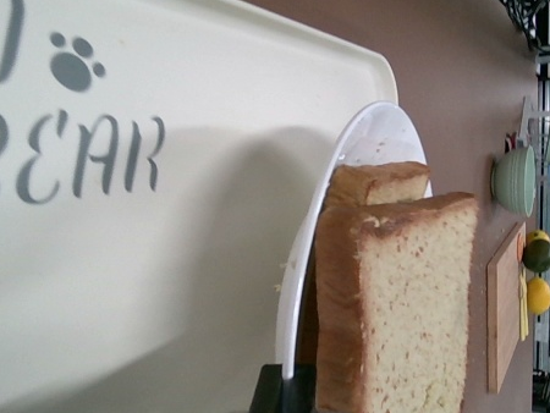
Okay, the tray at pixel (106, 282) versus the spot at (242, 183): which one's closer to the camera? the tray at pixel (106, 282)
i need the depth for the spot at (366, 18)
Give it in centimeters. 35.7 centimetres
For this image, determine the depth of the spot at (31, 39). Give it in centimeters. 15.7 centimetres
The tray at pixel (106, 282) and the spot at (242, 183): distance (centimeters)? 8.6 centimetres
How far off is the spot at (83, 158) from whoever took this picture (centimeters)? 17.3 centimetres
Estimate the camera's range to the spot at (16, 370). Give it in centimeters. 15.5 centimetres
